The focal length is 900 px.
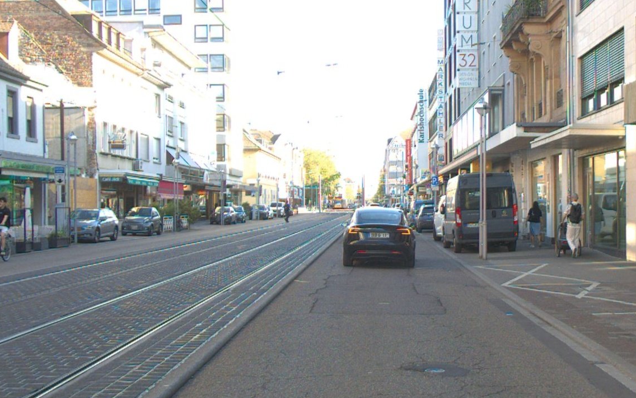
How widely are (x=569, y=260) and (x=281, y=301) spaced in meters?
10.8

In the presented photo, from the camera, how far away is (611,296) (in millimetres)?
14157

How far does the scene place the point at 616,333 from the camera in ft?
33.7

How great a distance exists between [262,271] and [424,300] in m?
6.12

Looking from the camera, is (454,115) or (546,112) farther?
(454,115)

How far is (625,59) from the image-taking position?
23197 millimetres

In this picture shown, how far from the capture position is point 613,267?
19.9m

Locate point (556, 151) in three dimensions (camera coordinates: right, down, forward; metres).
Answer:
(8.59, -1.63, 31.99)

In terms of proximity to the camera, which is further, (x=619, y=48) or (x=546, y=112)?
(x=546, y=112)

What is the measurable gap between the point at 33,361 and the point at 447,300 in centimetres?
756

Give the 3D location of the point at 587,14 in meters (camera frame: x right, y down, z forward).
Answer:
(8.29, -5.42, 27.28)

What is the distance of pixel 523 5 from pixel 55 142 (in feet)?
105

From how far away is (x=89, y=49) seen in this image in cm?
5519

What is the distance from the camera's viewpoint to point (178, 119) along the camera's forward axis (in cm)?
7736

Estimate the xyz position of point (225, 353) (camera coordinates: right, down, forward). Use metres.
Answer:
(-0.95, 1.51, 9.42)

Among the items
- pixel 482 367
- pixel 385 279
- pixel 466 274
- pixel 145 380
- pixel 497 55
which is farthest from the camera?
pixel 497 55

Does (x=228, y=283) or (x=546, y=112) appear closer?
(x=228, y=283)

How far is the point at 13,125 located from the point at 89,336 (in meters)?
35.6

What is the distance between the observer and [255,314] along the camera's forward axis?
40.3ft

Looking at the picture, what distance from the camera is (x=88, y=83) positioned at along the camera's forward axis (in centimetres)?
5514

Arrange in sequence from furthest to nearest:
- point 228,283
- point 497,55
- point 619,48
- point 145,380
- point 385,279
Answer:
point 497,55 → point 619,48 → point 385,279 → point 228,283 → point 145,380

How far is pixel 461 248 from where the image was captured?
29278 mm

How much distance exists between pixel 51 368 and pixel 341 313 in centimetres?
515
